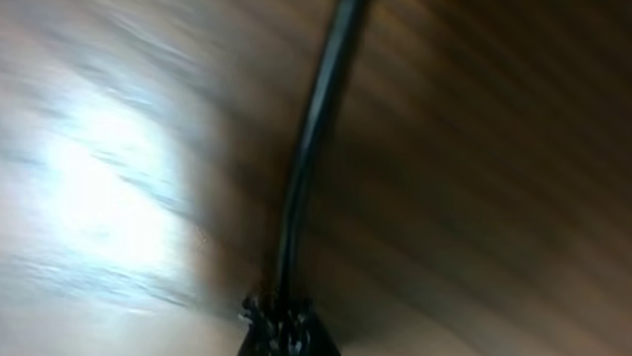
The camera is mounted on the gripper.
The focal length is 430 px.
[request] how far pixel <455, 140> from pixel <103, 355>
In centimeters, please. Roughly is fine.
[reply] About 9cm.
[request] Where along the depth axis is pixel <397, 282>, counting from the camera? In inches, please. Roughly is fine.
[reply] Looks like 3in.
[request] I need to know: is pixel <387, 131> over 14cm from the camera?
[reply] No.
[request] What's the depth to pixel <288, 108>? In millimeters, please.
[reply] The depth is 74mm.
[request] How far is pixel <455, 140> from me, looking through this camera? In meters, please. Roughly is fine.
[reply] Its depth is about 0.08m.
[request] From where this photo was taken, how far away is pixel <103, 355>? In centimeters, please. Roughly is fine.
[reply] Close to 9cm.
